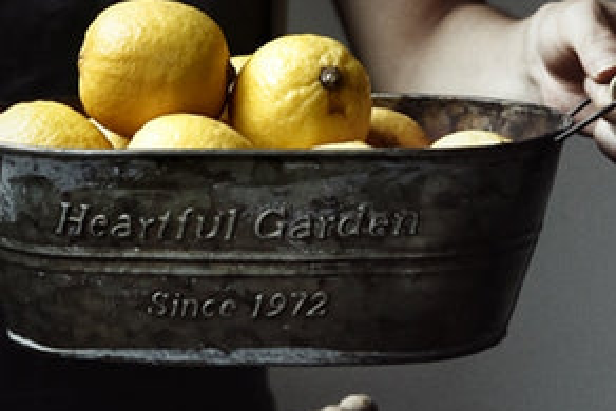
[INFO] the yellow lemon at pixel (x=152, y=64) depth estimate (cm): 140.0
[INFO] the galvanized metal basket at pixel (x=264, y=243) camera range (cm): 134.8
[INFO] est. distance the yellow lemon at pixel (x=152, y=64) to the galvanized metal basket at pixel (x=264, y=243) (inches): 4.6
